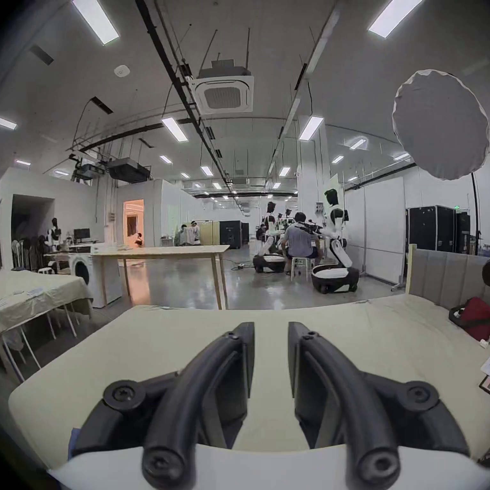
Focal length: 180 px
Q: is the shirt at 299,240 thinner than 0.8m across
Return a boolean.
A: true
